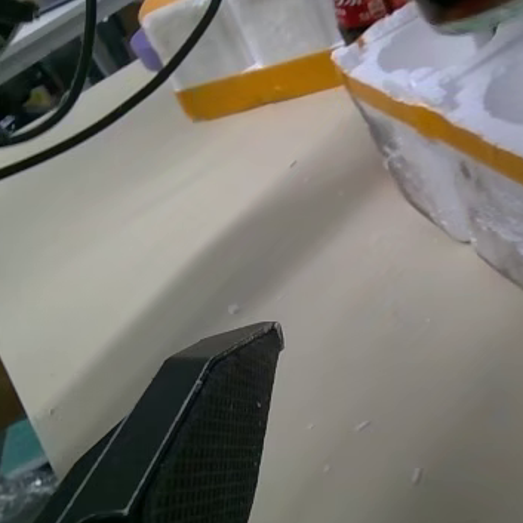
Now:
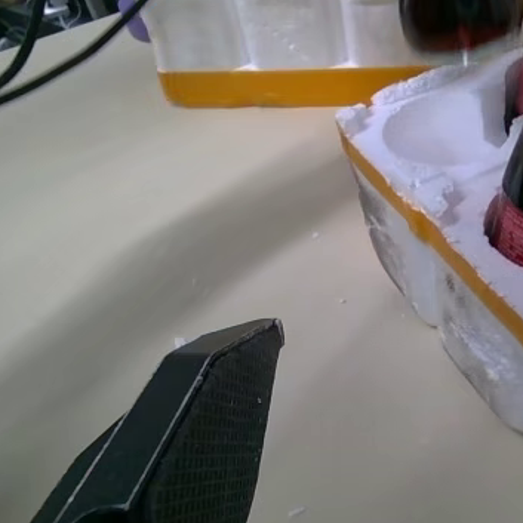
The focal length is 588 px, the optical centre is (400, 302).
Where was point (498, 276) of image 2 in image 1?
[503, 135]
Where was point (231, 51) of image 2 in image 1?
[236, 54]
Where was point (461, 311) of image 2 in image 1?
[482, 197]
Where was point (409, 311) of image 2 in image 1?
[440, 236]
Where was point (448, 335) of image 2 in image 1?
[478, 235]
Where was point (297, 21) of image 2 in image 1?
[289, 9]
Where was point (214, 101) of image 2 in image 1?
[229, 109]
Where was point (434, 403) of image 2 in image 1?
[479, 307]
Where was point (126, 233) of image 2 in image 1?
[169, 232]
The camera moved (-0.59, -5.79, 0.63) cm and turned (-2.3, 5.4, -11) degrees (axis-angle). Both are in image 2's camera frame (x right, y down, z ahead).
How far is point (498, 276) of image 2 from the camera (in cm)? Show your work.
Same point in image 1: (503, 135)
Lens distortion: small
Without the rotation = (503, 135) rotated by (2.3, -5.4, 11) degrees = (480, 129)
Parallax in y = 129 - 276 = -147 px
Pixels from centre = 129 - 302 = -173 px
Depth = (focal length · move down - pixels from centre · move ahead) / parallax = (588 · (-5.79) - (-173) · 0.63) / (-147) = (-3404.52 - (-108.99)) / (-147) = -3295.53 / (-147) = 22.4 cm
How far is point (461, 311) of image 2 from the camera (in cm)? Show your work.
Same point in image 1: (482, 197)
Lens distortion: small
Without the rotation = (482, 197) rotated by (2.3, -5.4, 11) degrees = (447, 186)
Parallax in y = 186 - 311 = -125 px
Pixels from centre = 186 - 302 = -116 px
Depth = (focal length · move down - pixels from centre · move ahead) / parallax = (588 · (-5.79) - (-116) · 0.63) / (-125) = (-3404.52 - (-73.08)) / (-125) = -3331.44 / (-125) = 26.7 cm
